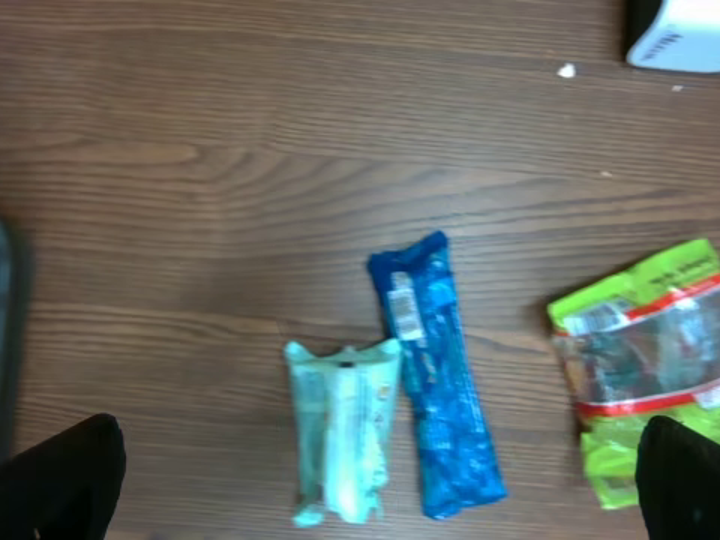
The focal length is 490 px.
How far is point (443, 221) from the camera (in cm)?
36.9
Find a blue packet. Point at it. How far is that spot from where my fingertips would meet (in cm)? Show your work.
Where the fingertips would meet: pixel (368, 444), depth ≈ 9.5 cm
Blue packet: pixel (464, 485), depth ≈ 33.7 cm
Forward = object depth − fingertip depth = 33.7 − 9.5 = 24.2 cm
Right of the fingertips ≈ 6.4 cm
Down from the fingertips ≈ 11.4 cm
Straight-line distance = √(forward² + right² + down²) = √(24.2² + 6.4² + 11.4²) = 27.5 cm
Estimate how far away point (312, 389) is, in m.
0.329
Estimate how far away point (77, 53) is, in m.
0.359
